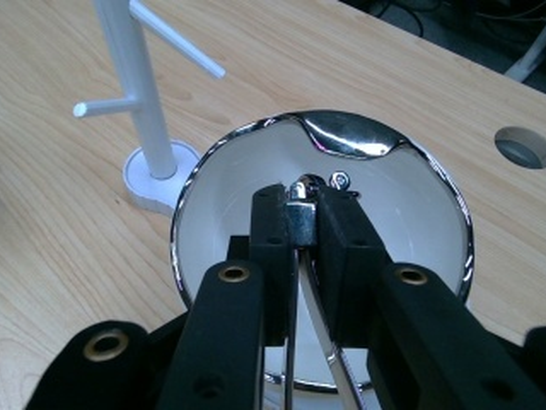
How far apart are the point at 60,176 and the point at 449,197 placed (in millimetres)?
272

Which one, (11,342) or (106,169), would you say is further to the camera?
(106,169)

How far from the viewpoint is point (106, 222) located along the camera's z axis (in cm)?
26.3

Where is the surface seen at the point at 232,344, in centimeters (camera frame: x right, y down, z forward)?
(-0.6, 2.1, 5.6)

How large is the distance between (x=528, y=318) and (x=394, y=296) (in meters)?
0.227

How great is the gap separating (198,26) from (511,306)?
389mm

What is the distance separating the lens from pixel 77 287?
0.776 feet

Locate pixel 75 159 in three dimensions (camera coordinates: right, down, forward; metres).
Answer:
(-0.158, -0.036, 0.295)

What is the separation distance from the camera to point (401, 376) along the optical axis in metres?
0.065

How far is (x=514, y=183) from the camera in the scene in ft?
0.978

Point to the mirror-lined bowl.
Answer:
(422, 222)

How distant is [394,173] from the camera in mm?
168

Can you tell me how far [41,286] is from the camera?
0.236 m

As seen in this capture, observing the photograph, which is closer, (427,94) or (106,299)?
(106,299)

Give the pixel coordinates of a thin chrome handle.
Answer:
(302, 199)

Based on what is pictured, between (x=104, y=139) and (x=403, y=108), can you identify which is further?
(x=403, y=108)

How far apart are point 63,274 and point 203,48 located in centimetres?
26.0

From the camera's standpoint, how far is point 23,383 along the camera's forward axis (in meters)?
0.205

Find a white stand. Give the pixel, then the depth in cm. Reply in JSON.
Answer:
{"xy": [140, 94], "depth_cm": 20.9}

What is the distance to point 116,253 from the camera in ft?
0.823
